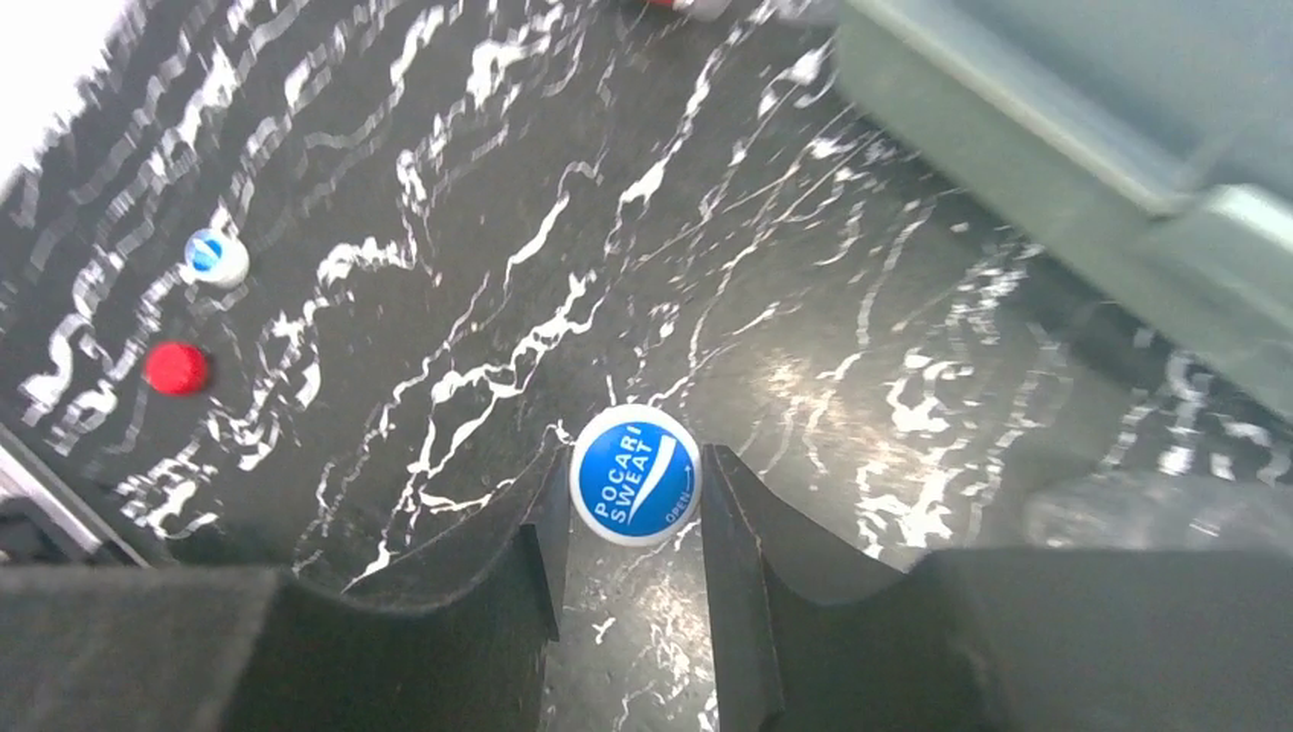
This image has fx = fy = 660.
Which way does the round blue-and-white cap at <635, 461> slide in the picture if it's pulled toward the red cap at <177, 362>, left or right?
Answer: left
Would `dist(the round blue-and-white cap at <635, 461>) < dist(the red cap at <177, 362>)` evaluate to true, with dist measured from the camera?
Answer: yes
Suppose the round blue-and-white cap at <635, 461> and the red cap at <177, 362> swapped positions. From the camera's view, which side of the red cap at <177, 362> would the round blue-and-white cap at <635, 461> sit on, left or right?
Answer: left
